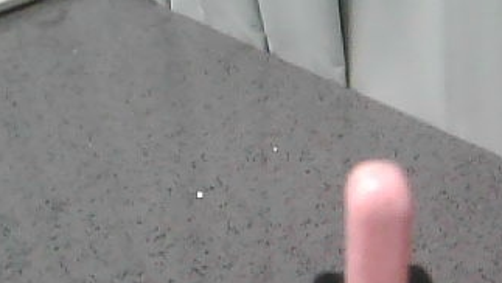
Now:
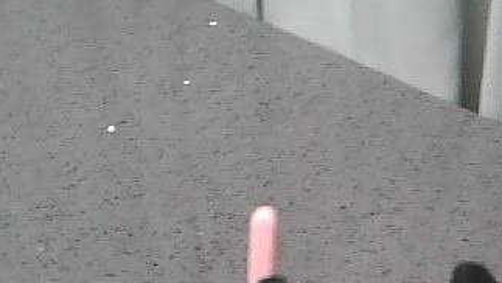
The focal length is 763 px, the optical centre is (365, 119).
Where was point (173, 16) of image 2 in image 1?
[261, 82]
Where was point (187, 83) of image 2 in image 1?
[275, 149]
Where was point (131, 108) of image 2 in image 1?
[219, 173]
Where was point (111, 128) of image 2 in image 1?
[199, 194]
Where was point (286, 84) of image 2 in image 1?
[378, 155]
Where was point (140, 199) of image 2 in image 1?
[230, 270]
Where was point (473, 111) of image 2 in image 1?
out of view
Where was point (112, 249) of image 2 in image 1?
out of view
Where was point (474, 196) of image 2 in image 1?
out of view
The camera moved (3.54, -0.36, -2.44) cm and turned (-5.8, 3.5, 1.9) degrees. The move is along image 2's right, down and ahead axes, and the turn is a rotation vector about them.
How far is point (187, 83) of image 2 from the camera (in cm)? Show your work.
Same point in image 1: (275, 149)
Lens distortion: small
Corrected for the turn = (275, 149) rotated by (5.8, -3.5, -1.9) degrees = (227, 75)
Parallax in x = 227 - 187 = 40 px
Pixels from centre = 227 - 365 = -138 px
Depth = (focal length · move right - pixels from centre · move ahead) / parallax = (763 · 3.54 - (-138) · (-2.44)) / 40 = (2701.02 - 336.72) / 40 = 2364.3 / 40 = 59.1 cm
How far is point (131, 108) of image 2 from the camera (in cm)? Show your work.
Same point in image 1: (219, 173)
Lens distortion: small
Corrected for the turn = (219, 173) rotated by (5.8, -3.5, -1.9) degrees = (171, 102)
Parallax in x = 171 - 131 = 40 px
Pixels from centre = 171 - 365 = -194 px
Depth = (focal length · move right - pixels from centre · move ahead) / parallax = (763 · 3.54 - (-194) · (-2.44)) / 40 = (2701.02 - 473.36) / 40 = 2227.66 / 40 = 55.7 cm
